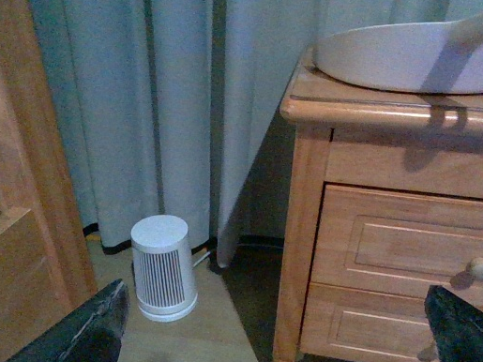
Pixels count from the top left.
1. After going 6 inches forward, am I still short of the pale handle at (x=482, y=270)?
Yes.
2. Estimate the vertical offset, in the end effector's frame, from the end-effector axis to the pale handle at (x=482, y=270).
Down: 7.2 inches.
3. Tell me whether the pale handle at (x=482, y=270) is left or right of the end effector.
right
